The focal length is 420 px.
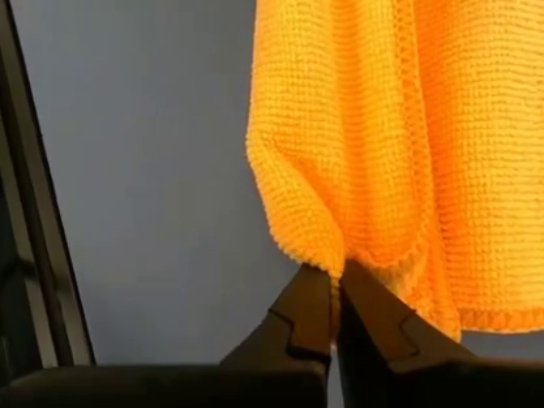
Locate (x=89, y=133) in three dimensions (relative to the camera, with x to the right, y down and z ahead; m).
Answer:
(-0.067, -0.026, 0.157)

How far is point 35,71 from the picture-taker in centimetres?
17.0

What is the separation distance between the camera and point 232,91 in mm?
141

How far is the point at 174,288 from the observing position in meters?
0.14

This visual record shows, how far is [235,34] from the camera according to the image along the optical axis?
0.14 meters

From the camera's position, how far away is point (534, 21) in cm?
12.2

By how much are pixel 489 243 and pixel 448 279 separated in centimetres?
1.6

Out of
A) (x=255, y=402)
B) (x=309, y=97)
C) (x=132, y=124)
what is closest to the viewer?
(x=255, y=402)

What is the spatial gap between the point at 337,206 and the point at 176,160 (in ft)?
0.20

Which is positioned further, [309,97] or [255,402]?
[309,97]

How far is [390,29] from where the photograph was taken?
0.394ft

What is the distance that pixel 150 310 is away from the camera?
0.14m

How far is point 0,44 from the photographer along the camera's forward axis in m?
0.18

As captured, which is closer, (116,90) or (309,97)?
(309,97)

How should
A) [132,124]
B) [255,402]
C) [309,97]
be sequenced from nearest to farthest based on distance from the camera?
[255,402] < [309,97] < [132,124]

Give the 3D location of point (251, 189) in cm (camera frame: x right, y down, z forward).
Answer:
(-0.6, -0.5, 13.5)

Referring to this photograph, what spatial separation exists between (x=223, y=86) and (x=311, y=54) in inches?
1.54

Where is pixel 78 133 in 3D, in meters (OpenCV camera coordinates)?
(-0.072, -0.026, 0.159)

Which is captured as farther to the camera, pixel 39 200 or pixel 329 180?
pixel 39 200

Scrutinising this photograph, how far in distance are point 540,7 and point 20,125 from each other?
0.19 metres

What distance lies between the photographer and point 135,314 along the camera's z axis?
0.464ft

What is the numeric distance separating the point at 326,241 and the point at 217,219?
0.161ft

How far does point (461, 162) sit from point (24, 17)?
17.8cm
